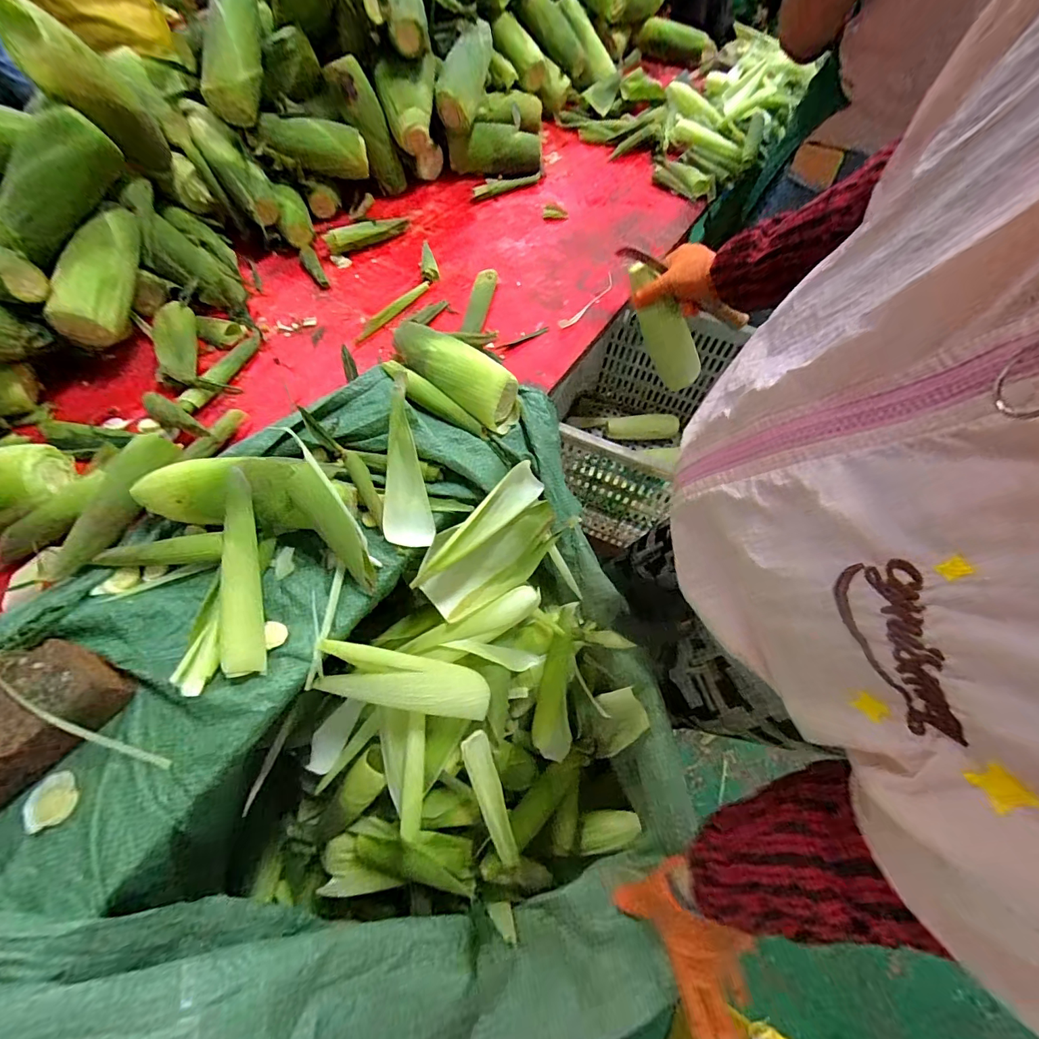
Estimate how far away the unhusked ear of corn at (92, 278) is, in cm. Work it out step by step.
Edge pixels: (112, 207), (95, 351)
Physical size ≈ 18.5 cm
Apparent size = √((112 − 95)² + (351 − 207)²) = 145 px
Focal length ≈ 440 px
Depth = focal length × physical size / apparent size = 440 × 18.5 / 145 = 56.1 cm
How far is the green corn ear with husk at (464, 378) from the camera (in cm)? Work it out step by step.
Edge pixels: (398, 326), (517, 419)
Physical size ≈ 18.8 cm
Apparent size = √((517 − 398)² + (419 − 326)²) = 151 px
Depth = focal length × physical size / apparent size = 440 × 18.8 / 151 = 54.8 cm
